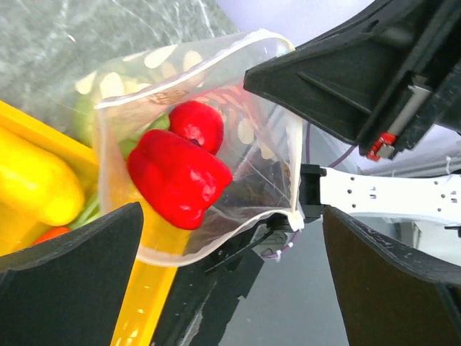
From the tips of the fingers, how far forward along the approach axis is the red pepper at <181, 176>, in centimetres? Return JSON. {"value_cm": 7.3}
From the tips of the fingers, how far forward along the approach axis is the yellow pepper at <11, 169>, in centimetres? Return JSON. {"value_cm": 9.5}
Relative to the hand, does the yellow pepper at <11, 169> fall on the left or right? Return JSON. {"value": "left"}
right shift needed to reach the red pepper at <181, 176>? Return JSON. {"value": false}
